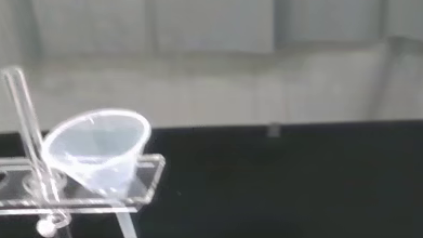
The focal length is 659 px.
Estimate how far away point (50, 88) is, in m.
1.452
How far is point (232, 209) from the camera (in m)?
0.857
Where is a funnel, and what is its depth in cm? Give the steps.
Location: (97, 151)
Opposite edges: (60, 125), (138, 164)
Size in the image = √((138 - 60)² + (164 - 125)²) = 87 px
Real size ≈ 7.5 cm
Distance = focal length · real size / size in the image = 659 · 7.5 / 87 = 56.8 cm
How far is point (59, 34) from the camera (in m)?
1.327
